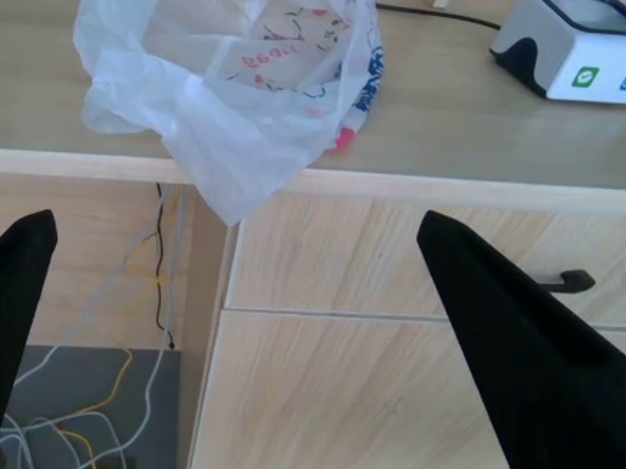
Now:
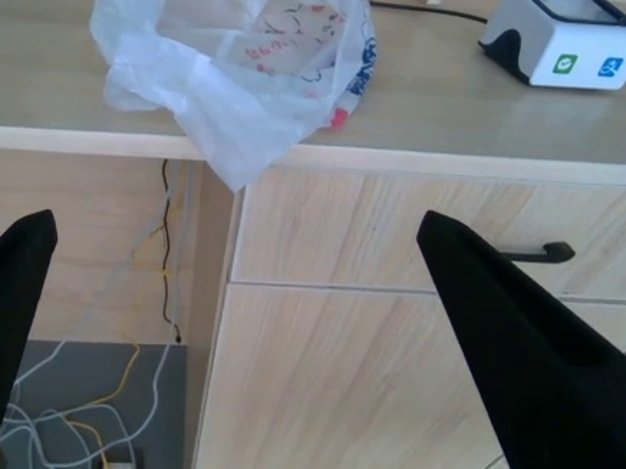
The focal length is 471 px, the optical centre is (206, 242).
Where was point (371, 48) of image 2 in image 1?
[378, 57]
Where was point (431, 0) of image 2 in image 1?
[438, 3]
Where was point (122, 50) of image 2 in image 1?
[103, 67]
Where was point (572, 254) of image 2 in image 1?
[591, 283]
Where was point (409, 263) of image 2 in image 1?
[417, 290]
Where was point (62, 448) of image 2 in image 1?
[52, 458]
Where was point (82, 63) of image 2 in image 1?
[66, 72]
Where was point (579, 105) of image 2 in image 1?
[599, 121]
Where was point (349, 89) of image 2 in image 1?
[355, 105]
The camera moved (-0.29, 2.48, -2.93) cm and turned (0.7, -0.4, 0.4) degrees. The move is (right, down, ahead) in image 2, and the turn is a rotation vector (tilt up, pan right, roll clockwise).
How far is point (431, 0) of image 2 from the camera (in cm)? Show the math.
Same point in image 1: (438, 3)
Lens distortion: small
Without the rotation = (438, 3) rotated by (-0.7, 0.4, -0.4) degrees = (439, 8)
Disparity in x = 439 - 431 = 8 px, too small to triangulate
Depth by eye ≈ 62.5 cm
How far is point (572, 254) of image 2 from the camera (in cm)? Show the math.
Same point in image 1: (591, 283)
Lens distortion: small
Without the rotation = (591, 283) rotated by (-0.7, 0.4, -0.4) degrees = (597, 286)
Disparity in y = 286 - 254 = 32 px
Pixels from centre = 286 - 242 = 44 px
Depth = (focal length · move down - pixels from centre · move ahead) / disparity = (471 · 2.48 - 44 · (-2.93)) / 32 = (1168.08 - (-128.92)) / 32 = 1297 / 32 = 40.5 cm
